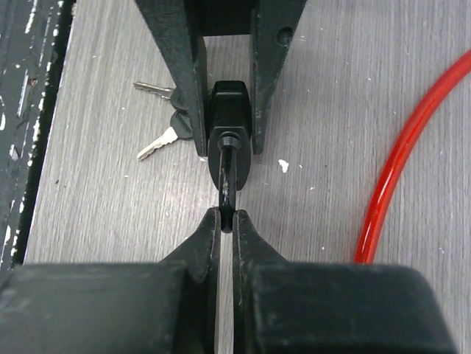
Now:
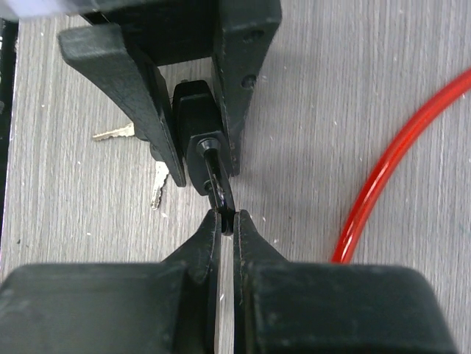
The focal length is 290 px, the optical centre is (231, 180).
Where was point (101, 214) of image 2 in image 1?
[141, 157]
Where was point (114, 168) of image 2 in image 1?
[157, 114]
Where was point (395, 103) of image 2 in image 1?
[426, 63]
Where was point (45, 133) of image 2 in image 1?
[94, 80]
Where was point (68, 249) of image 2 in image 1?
[104, 191]
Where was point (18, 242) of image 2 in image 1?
[55, 183]
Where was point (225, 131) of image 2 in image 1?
moved
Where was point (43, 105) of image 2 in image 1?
[93, 56]
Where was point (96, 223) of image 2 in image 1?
[135, 166]
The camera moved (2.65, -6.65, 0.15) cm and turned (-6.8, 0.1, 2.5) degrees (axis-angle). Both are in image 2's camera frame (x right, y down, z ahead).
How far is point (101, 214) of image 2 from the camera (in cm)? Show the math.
In image 1: (141, 157)
Lens distortion: small
With the camera's turn undone = (141, 157) rotated by (6.8, -0.1, -2.5) degrees = (137, 126)
Disparity in y = 126 - 214 = -88 px
Pixels from centre = 126 - 180 = -54 px
Depth = (focal length · move down - pixels from centre · move ahead) / disparity = (290 · (-6.65) - (-54) · 0.15) / (-88) = (-1928.5 - (-8.1)) / (-88) = -1920.4 / (-88) = 21.8 cm
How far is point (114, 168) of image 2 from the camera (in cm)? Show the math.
In image 1: (157, 114)
Lens distortion: small
With the camera's turn undone = (157, 114) rotated by (6.8, -0.1, -2.5) degrees = (150, 80)
Disparity in y = 80 - 168 = -88 px
Pixels from centre = 80 - 180 = -100 px
Depth = (focal length · move down - pixels from centre · move ahead) / disparity = (290 · (-6.65) - (-100) · 0.15) / (-88) = (-1928.5 - (-15)) / (-88) = -1913.5 / (-88) = 21.7 cm
